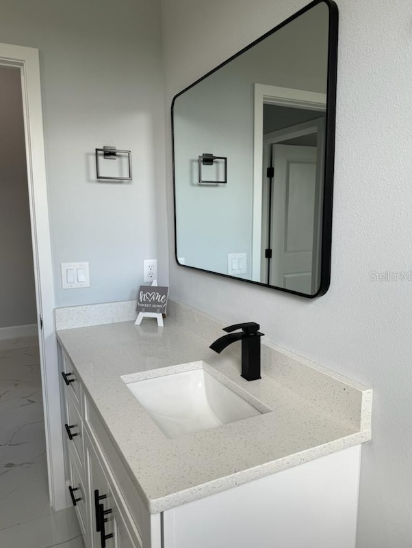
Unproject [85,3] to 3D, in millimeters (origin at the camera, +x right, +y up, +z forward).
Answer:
(-543, 1216, 1821)

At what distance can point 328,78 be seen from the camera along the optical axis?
3.29 feet

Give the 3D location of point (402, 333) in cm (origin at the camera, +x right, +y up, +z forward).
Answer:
(42, -13, 87)

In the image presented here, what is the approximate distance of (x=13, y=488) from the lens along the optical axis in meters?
2.15

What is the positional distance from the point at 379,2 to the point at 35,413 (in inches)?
124

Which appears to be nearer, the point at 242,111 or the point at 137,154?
the point at 242,111

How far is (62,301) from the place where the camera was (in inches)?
75.0

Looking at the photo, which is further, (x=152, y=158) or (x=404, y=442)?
(x=152, y=158)

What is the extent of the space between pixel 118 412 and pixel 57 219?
1081 millimetres

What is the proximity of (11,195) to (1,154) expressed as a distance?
451mm

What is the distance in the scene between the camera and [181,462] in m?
0.87

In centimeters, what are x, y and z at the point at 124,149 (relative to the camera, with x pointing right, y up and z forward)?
(-39, 60, 196)

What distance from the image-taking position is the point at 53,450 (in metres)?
2.00

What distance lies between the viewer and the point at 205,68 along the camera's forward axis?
1.62 metres

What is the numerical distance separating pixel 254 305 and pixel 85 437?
2.50 feet

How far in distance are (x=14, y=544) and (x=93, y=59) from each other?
2220mm

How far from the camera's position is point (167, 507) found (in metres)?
0.76

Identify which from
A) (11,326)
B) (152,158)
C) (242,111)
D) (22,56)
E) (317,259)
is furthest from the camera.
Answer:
(11,326)

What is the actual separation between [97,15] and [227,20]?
2.49 ft

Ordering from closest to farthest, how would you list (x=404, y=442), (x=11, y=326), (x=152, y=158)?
1. (x=404, y=442)
2. (x=152, y=158)
3. (x=11, y=326)

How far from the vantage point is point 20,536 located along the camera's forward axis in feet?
6.03

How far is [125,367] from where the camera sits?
1.41 m

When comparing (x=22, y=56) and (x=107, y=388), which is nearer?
(x=107, y=388)
